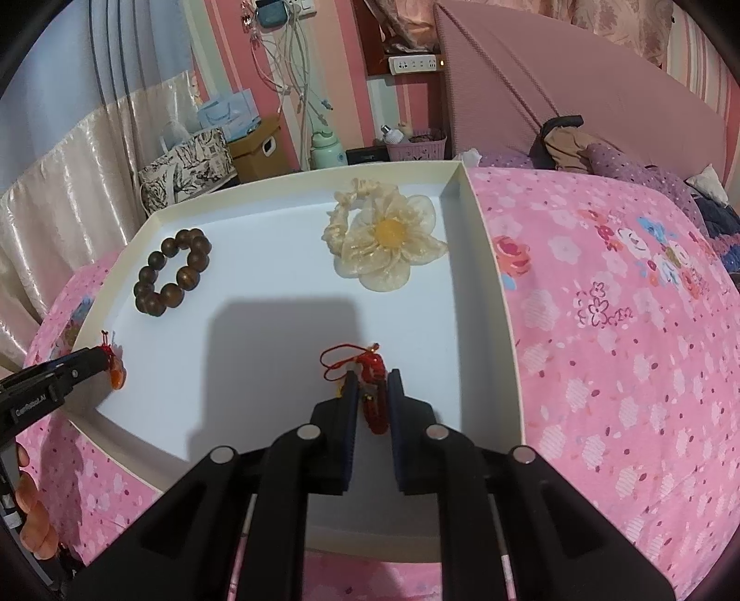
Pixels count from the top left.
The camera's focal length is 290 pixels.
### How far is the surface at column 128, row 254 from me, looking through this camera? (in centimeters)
About 21.6 cm.

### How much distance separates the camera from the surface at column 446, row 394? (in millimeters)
Its depth is about 130 mm.

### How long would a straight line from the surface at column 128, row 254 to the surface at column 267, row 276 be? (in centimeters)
That's roughly 18.4 cm.

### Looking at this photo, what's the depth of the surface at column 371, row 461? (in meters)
0.115 m from the camera.

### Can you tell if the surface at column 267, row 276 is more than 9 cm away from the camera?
Yes

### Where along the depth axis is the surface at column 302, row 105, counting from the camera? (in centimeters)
Roughly 74.7 cm.

